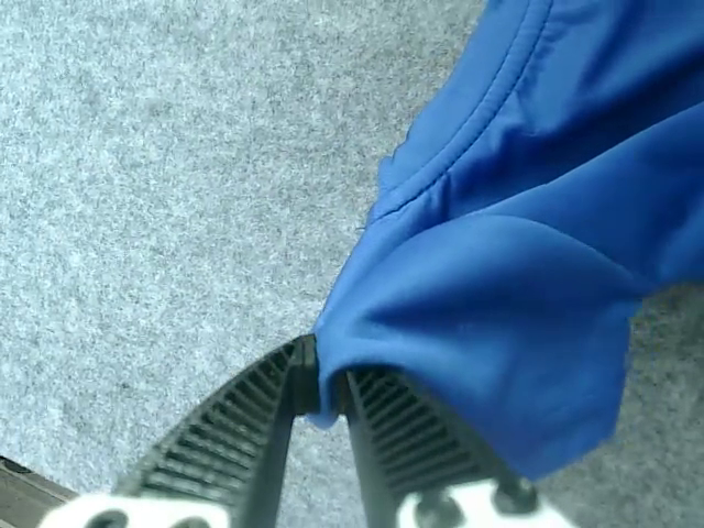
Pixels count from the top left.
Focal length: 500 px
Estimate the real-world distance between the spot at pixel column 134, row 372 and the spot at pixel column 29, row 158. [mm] 144 mm or so.
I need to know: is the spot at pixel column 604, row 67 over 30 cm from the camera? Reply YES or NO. NO
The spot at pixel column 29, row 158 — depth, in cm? The spot at pixel column 29, row 158 sits about 30 cm away.
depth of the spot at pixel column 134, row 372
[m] 0.29 m.
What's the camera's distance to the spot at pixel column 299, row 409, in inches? The depth is 5 in.
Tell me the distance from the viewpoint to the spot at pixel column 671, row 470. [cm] Looks like 21 cm.
